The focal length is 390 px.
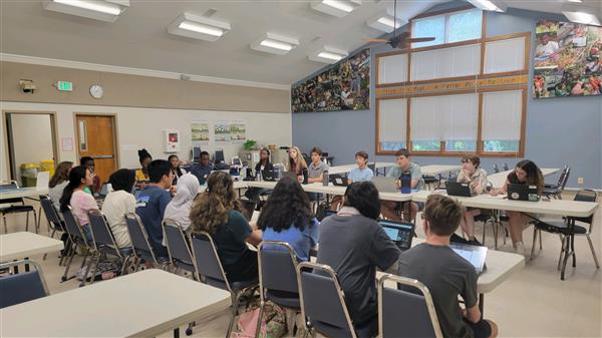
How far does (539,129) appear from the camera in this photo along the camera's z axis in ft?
29.5

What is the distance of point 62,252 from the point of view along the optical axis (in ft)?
16.2

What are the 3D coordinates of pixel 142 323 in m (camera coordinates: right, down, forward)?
(-0.56, 0.55, 1.38)

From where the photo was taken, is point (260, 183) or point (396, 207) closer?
point (396, 207)

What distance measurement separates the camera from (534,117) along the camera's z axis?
9.03 m

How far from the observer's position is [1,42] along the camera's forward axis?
7008 mm

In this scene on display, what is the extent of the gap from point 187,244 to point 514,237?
151 inches

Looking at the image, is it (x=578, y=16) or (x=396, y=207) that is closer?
(x=396, y=207)

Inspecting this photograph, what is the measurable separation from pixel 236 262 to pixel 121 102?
7643mm

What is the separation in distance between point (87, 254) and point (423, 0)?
9239 millimetres

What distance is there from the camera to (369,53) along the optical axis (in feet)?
37.6

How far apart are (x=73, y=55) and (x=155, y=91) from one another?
1991 millimetres

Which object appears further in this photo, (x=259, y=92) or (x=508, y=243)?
(x=259, y=92)

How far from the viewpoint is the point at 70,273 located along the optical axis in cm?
435

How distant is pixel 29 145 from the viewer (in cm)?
946

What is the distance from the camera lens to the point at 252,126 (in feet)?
39.9

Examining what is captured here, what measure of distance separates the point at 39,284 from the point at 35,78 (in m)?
7.49

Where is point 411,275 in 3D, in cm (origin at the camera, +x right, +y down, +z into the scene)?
(50, 48, 177)

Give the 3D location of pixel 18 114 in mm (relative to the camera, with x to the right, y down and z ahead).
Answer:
(-6151, -1180, 8484)

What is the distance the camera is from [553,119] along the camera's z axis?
8789mm

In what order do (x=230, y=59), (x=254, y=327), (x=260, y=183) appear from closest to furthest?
(x=254, y=327), (x=260, y=183), (x=230, y=59)

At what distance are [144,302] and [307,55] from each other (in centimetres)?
1016

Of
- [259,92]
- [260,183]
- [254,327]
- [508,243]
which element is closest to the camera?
[254,327]
